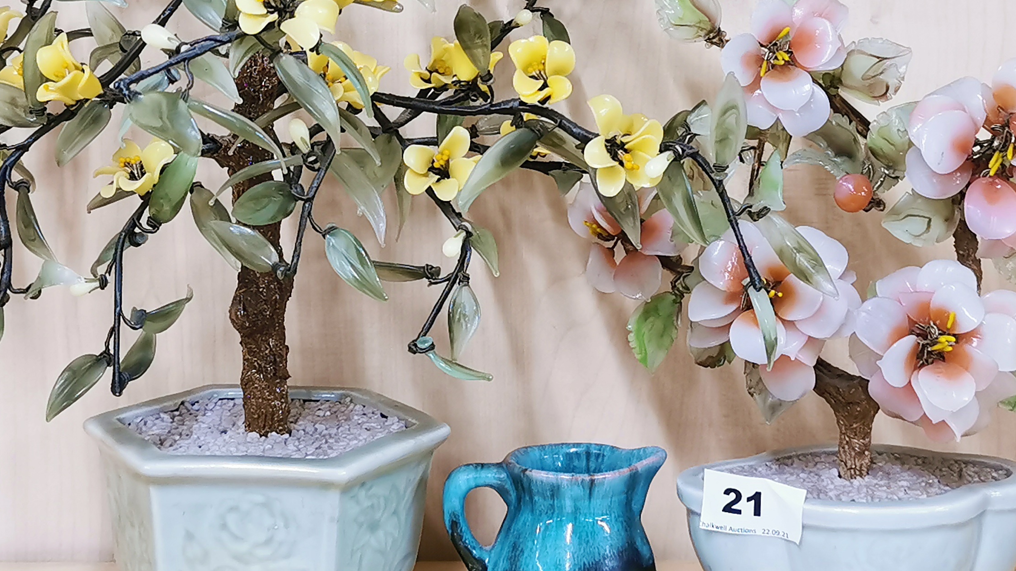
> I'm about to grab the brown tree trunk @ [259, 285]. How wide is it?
Probably around 0.022 m.
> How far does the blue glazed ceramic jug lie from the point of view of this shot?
0.646 m.
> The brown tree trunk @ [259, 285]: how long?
My estimate is 0.168 m.
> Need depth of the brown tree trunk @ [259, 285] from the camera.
Around 0.677 m.
